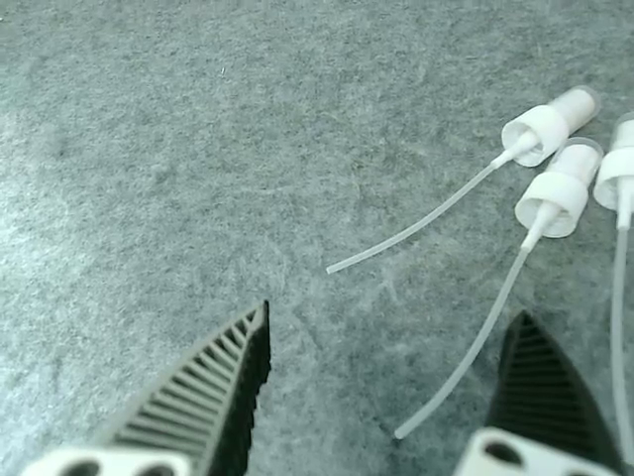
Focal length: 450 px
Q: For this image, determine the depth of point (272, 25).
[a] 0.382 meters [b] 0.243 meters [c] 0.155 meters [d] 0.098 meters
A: b
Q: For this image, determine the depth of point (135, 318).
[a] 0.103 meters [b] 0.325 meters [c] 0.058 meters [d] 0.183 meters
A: d
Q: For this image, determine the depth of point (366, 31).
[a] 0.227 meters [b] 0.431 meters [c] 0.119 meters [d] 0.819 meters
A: a
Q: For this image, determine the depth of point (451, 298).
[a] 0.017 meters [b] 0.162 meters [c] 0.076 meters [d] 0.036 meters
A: b
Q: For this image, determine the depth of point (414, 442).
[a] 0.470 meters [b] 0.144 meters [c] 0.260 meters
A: b
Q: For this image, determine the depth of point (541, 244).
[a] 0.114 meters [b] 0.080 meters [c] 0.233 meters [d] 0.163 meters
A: d
